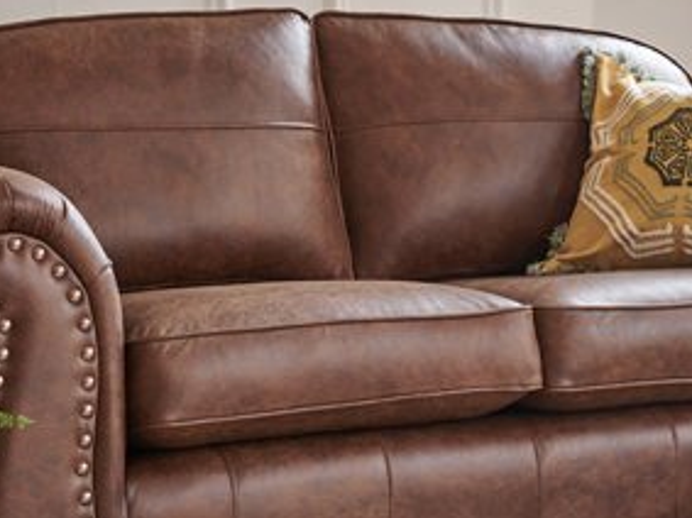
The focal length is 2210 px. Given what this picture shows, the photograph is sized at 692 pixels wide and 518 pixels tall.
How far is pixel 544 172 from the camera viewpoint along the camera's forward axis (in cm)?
385

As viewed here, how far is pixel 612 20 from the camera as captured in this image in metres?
5.55

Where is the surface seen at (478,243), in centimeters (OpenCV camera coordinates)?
(23, -3, 379)

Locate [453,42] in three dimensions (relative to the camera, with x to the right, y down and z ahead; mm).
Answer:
(190, -382, 3890)

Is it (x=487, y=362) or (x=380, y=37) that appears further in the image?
(x=380, y=37)

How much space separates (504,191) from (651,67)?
42 centimetres

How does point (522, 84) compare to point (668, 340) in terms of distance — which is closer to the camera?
point (668, 340)

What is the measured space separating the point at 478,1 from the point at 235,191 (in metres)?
1.91

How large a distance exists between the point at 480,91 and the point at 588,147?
0.73ft

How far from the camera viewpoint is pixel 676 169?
12.2 ft

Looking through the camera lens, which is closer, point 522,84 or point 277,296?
point 277,296

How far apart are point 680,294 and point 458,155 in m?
0.59

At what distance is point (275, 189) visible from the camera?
11.7 ft

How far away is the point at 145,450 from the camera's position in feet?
9.74

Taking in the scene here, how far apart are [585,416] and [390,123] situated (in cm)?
73

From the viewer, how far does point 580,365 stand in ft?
10.6

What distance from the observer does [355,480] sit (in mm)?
3071

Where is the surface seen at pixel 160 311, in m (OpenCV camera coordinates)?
(-0.25, 0.07, 2.98)

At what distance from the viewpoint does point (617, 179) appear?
3750 mm

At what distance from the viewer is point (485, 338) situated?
10.4 ft

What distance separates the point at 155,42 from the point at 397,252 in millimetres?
540
